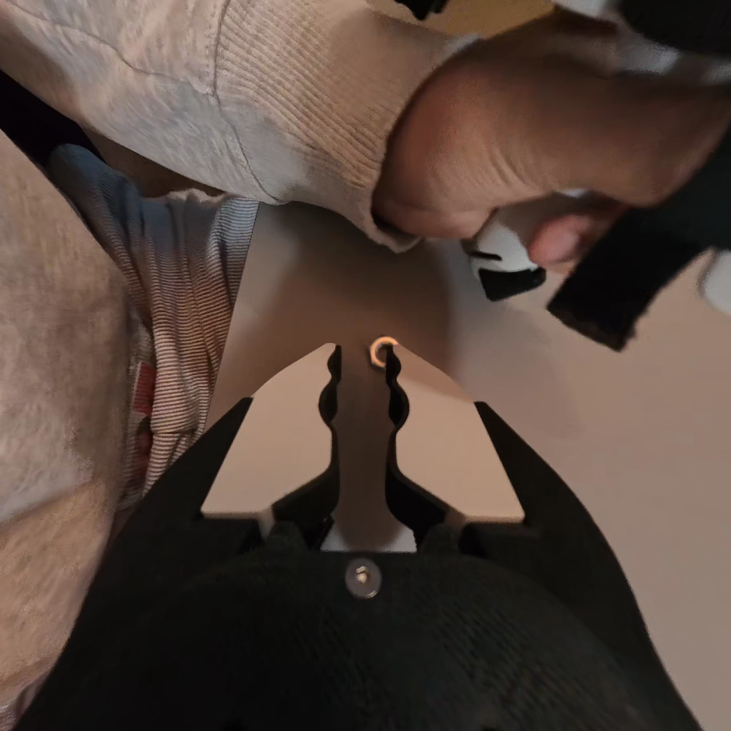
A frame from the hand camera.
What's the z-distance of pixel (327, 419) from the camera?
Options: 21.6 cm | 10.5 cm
10.5 cm
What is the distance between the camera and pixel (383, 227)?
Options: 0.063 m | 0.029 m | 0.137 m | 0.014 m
0.137 m
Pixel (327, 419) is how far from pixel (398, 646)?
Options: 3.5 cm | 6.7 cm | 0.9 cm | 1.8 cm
6.7 cm
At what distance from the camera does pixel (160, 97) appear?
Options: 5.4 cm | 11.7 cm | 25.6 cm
11.7 cm
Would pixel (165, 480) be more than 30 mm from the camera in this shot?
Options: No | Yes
Yes
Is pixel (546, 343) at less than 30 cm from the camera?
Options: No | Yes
Yes
